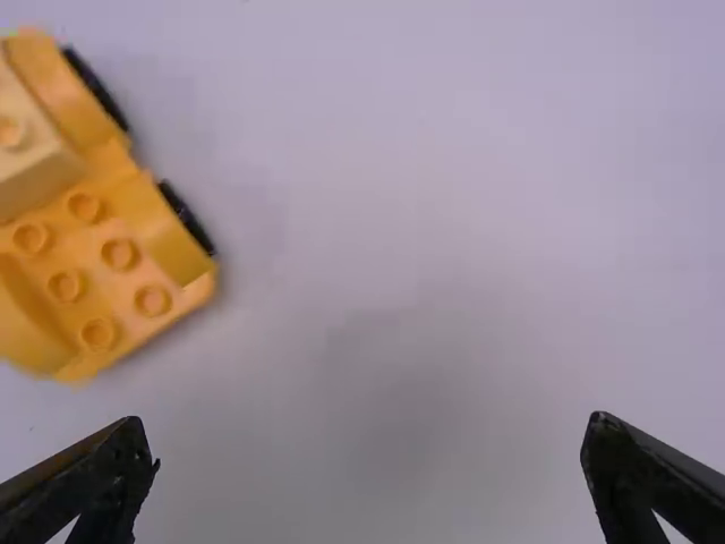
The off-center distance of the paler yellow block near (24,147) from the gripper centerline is 8 centimeters left.
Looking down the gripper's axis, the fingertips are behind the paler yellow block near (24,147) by 4 centimeters.
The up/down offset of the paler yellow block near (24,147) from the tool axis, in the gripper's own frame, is 5 centimeters up.
